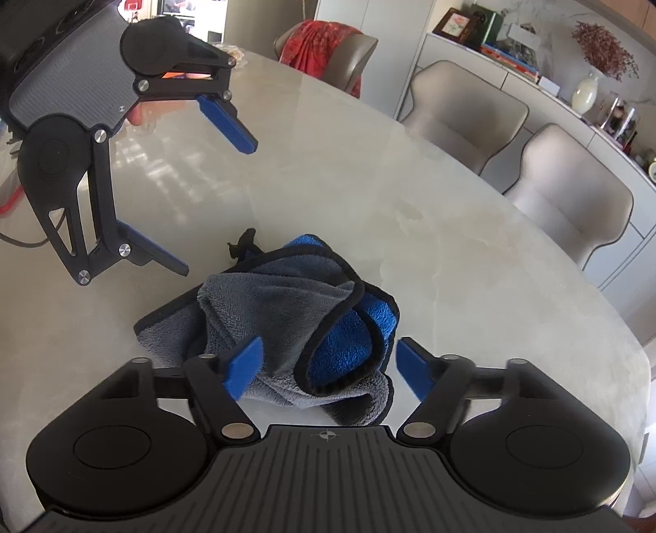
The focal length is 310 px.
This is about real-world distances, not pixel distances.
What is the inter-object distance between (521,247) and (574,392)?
242mm

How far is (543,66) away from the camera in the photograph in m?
0.91

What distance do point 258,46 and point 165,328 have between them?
10.513 feet

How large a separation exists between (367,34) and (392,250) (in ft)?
4.83

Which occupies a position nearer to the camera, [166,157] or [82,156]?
[82,156]

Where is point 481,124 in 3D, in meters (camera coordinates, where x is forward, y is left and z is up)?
(0.888, -0.529, 0.518)

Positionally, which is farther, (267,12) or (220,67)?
(267,12)

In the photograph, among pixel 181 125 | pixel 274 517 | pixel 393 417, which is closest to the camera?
pixel 274 517

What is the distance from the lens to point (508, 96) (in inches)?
31.76

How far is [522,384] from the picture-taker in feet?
0.23

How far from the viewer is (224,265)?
0.30 meters

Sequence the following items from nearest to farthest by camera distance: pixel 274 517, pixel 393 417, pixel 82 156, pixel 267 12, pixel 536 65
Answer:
pixel 274 517
pixel 82 156
pixel 393 417
pixel 536 65
pixel 267 12

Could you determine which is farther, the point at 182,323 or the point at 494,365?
the point at 494,365

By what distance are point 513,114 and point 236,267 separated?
1021 millimetres

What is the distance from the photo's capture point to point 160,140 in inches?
16.77

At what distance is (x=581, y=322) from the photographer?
351 mm

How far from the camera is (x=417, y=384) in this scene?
113 mm

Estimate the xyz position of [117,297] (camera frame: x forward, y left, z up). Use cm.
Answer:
(24.9, 20.8, -2.4)

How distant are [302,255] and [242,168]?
207 mm

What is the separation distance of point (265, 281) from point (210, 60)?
0.17 meters

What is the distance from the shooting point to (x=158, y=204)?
1.094 feet

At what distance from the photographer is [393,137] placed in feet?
1.84

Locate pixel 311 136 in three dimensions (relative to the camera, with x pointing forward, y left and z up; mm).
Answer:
(497, 31, 237)
